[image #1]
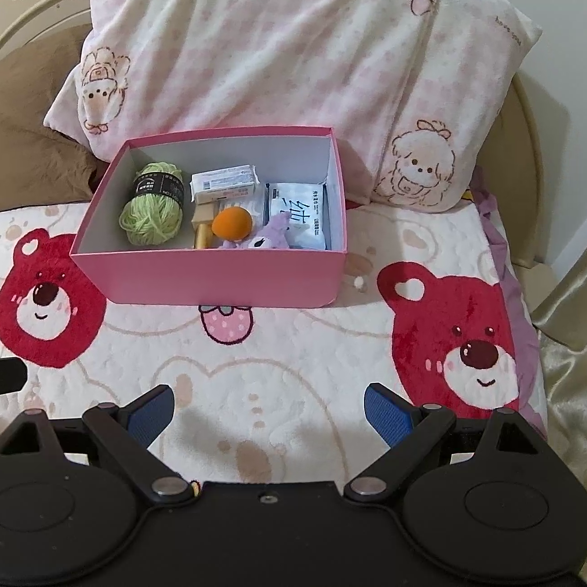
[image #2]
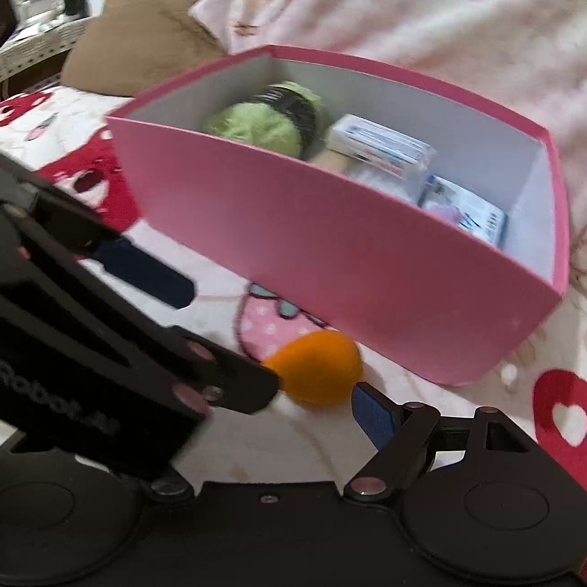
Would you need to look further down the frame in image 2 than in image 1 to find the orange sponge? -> yes
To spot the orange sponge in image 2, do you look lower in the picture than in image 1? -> yes
